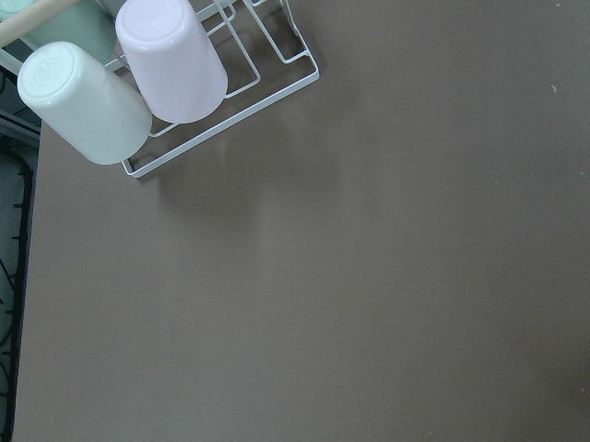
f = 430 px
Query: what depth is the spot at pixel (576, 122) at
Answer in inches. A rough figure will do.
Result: 15 inches.
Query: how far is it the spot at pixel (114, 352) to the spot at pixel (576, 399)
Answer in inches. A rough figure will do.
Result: 17 inches.
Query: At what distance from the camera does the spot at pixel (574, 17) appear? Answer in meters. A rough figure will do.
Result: 0.41 meters.
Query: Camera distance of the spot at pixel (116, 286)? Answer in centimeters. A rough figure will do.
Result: 44 centimeters.
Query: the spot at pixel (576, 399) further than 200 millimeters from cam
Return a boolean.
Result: True
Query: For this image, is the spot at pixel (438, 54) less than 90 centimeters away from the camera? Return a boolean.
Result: True
